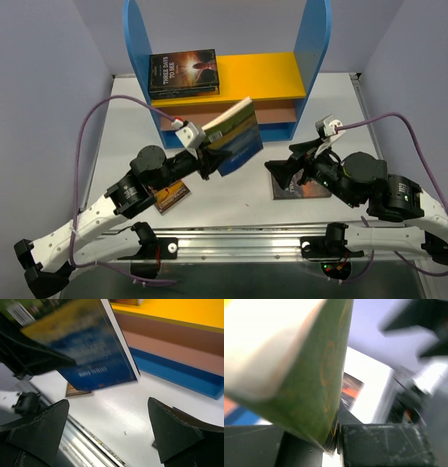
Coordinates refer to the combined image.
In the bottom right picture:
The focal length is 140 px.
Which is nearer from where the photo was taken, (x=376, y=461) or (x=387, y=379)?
(x=376, y=461)

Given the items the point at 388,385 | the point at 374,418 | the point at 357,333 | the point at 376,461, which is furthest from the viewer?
the point at 357,333

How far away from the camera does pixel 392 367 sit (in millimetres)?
776

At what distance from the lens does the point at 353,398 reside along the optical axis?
55.7 centimetres

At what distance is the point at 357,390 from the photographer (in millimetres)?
588

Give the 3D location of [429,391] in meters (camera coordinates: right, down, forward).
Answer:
(0.306, 0.022, 0.449)

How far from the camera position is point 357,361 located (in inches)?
28.85

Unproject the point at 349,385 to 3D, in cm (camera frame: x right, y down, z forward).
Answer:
(5.5, 0.1, 58.9)

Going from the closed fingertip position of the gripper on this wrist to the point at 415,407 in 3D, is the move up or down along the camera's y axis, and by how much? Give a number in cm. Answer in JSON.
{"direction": "down", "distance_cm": 6.2}

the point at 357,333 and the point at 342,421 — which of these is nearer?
the point at 342,421

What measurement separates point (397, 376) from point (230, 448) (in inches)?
30.50

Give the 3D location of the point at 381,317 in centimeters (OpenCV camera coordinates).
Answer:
(21.1, -32.5, 65.1)

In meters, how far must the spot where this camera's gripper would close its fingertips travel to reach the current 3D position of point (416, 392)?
0.415

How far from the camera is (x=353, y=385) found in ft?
1.943

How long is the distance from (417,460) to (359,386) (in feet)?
1.919

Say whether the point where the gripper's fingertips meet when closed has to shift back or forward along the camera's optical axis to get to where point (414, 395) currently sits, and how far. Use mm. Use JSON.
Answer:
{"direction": "forward", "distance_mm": 311}

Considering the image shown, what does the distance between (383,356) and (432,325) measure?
55.8 centimetres

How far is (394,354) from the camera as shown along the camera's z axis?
721 millimetres

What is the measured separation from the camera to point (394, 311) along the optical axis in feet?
1.984

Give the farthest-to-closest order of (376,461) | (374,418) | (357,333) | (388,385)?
(357,333), (388,385), (374,418), (376,461)

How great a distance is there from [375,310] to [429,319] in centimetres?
49.9

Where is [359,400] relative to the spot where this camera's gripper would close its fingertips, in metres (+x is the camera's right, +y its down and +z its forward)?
(0.098, 0.048, 0.424)

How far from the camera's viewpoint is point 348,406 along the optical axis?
52.8cm

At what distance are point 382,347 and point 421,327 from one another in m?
0.541

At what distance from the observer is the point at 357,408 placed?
546 mm

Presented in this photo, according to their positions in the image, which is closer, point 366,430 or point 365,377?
point 366,430

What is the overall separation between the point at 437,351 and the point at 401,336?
50.1 cm
